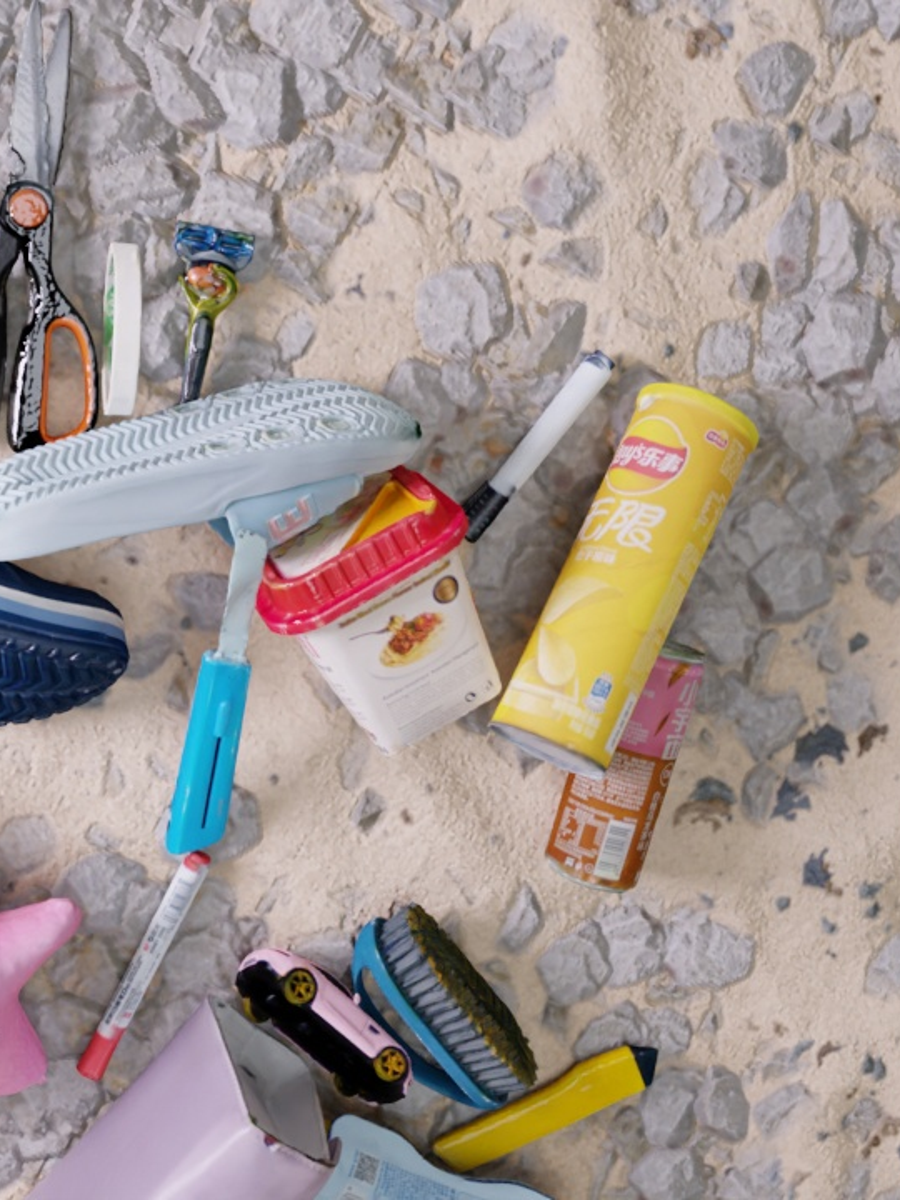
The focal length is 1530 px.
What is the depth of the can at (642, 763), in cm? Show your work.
Opposite edges: (669, 641), (590, 886)
True span parallel to the image plane ~ 15.1 cm
Span in pixels = sqrt((669 - 590)**2 + (886 - 641)**2) = 257 px
Distance from the camera = focal length * true span / span in pixels = 1530 * 15.1 / 257 = 89.9 cm
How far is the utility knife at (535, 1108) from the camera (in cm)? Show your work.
Opposite edges: (436, 1159), (657, 1055)
True span parallel to the image plane ~ 15.2 cm
Span in pixels = sqrt((657 - 436)**2 + (1159 - 1055)**2) = 244 px
Distance from the camera = focal length * true span / span in pixels = 1530 * 15.2 / 244 = 95.3 cm
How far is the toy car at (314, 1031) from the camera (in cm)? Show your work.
Opposite edges: (243, 958), (406, 1091)
True span parallel to the image plane ~ 12.2 cm
Span in pixels = sqrt((406 - 243)**2 + (1091 - 958)**2) = 210 px
Distance from the camera = focal length * true span / span in pixels = 1530 * 12.2 / 210 = 88.9 cm
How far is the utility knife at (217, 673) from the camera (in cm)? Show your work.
Opposite edges: (241, 536), (192, 852)
True span parallel to the image plane ~ 16.8 cm
Span in pixels = sqrt((241 - 192)**2 + (852 - 536)**2) = 320 px
Distance from the camera = focal length * true span / span in pixels = 1530 * 16.8 / 320 = 80.3 cm
